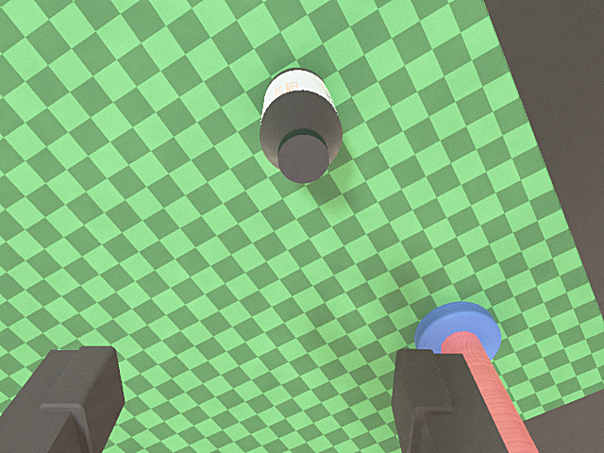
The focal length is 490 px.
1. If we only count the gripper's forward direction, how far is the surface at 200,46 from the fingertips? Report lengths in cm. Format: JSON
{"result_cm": 33.0}
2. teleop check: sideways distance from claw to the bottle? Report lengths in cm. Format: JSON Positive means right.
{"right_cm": 0.8}
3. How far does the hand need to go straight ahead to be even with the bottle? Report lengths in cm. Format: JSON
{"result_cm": 20.6}
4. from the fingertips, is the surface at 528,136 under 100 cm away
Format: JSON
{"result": true}
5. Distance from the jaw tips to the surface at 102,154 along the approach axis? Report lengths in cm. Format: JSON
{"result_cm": 33.3}
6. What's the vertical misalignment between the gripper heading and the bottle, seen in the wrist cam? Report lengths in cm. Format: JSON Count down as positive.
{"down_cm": -1.5}
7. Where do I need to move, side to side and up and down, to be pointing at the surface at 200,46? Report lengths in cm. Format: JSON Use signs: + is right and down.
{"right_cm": -7.3, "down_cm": -5.3}
